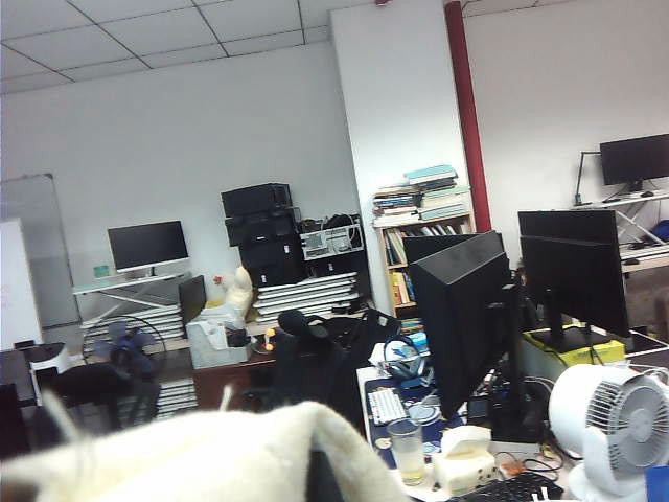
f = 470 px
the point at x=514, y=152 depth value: 3.96 m
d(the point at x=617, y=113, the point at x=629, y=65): 0.41 m
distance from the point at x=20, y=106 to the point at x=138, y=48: 1.17 m
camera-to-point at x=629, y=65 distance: 3.95 m
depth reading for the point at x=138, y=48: 3.30 m
